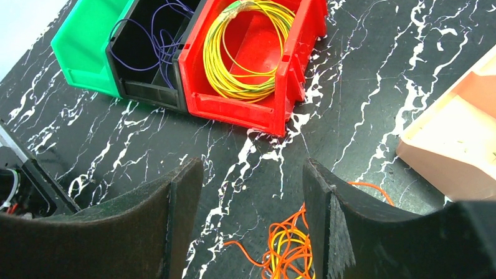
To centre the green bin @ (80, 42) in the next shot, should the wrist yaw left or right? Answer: left
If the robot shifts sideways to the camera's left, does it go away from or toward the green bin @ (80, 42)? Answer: toward
